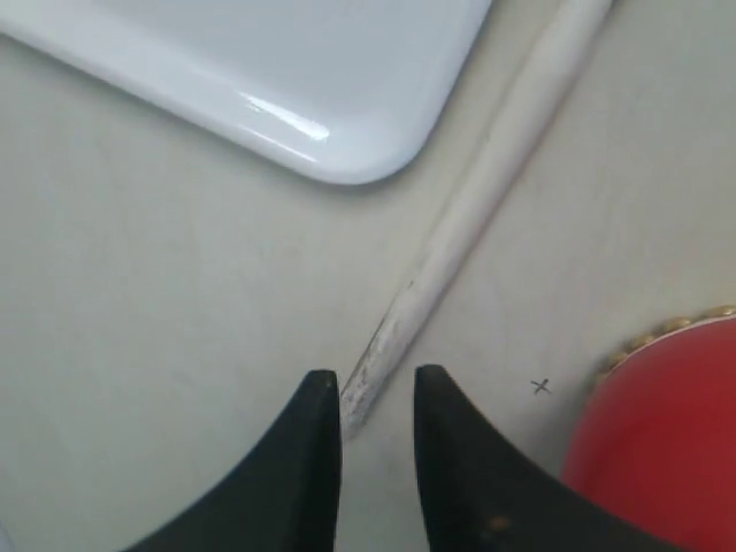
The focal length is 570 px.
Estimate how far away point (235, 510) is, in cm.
7.0
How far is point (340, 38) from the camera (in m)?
0.168
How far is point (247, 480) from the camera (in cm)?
7.8
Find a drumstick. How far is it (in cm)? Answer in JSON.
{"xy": [550, 69], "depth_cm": 15.6}
